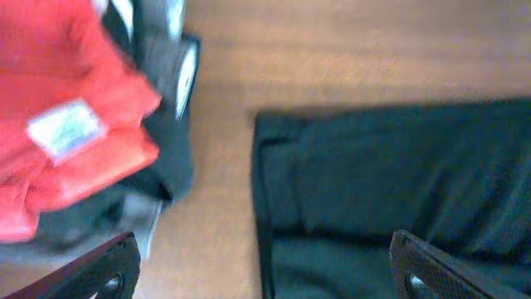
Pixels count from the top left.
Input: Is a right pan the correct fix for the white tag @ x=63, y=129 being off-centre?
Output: no
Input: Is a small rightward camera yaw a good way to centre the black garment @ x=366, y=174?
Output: yes
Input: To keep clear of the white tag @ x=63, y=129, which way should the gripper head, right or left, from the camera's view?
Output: right
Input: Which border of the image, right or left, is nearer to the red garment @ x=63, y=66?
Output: left
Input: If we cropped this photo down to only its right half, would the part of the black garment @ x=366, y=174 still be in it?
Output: yes
